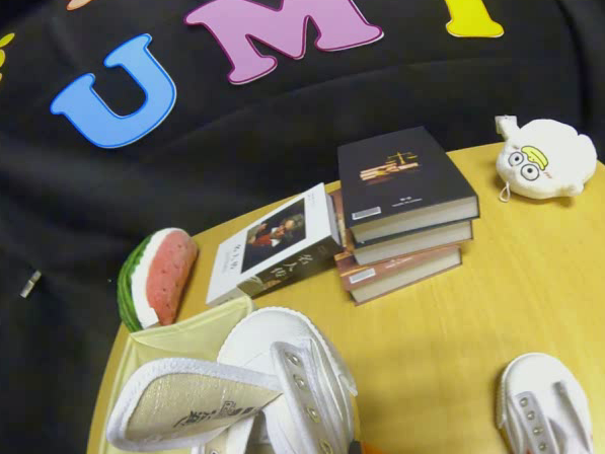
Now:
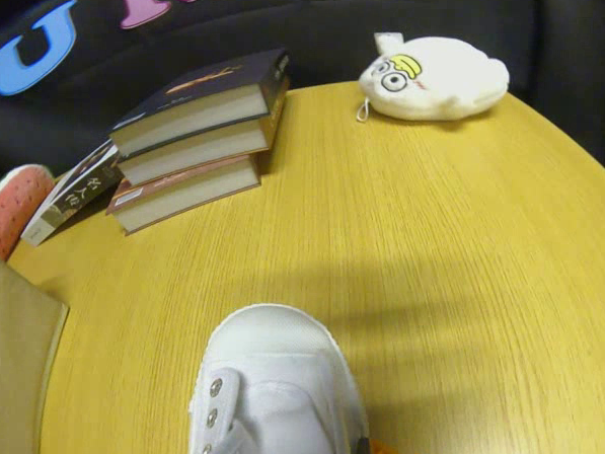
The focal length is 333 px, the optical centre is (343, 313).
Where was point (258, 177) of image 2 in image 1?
[460, 258]
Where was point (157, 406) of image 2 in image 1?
[457, 424]
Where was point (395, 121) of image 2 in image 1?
[529, 200]
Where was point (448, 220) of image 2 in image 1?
[591, 285]
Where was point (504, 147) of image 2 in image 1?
[603, 216]
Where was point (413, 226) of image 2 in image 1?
[574, 292]
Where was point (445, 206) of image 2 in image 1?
[586, 275]
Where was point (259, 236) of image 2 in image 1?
[485, 305]
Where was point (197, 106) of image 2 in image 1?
[429, 210]
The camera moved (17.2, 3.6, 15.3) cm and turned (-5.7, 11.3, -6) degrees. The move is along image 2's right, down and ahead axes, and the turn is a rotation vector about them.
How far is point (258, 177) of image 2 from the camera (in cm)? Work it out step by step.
Match in image 1: (460, 258)
Lens distortion: too large to triangulate
Depth by eye ≈ 30.6 cm
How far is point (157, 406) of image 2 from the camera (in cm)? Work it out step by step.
Match in image 1: (457, 424)
Lens distortion: too large to triangulate
Depth by eye ≈ 19.7 cm
